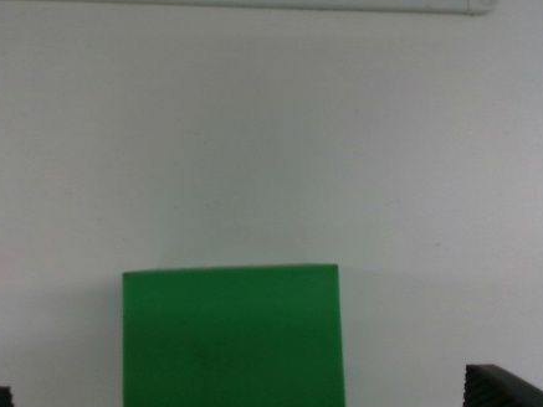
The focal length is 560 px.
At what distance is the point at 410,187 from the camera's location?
0.562 ft

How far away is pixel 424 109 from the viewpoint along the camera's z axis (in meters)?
0.172

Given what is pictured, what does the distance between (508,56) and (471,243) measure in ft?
0.191

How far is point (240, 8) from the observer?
174mm

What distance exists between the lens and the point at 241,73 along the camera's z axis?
0.173 m

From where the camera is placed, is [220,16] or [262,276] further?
[220,16]

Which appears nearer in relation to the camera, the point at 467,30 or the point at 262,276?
the point at 262,276

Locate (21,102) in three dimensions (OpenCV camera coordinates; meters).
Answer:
(-0.076, -0.031, 0.172)

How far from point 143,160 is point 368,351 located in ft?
0.294

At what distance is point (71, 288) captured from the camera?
0.170 m

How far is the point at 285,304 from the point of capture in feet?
0.469

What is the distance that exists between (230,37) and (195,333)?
3.53 inches

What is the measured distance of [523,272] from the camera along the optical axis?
169mm

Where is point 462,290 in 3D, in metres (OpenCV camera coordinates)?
(0.057, 0.026, 0.169)

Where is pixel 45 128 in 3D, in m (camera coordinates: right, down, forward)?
(-0.069, -0.023, 0.172)

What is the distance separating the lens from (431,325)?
0.555 ft

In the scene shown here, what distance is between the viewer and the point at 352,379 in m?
0.169

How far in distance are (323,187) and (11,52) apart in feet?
0.341

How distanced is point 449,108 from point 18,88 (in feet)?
0.431

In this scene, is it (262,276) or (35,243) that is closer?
(262,276)

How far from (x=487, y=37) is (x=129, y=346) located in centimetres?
13.7
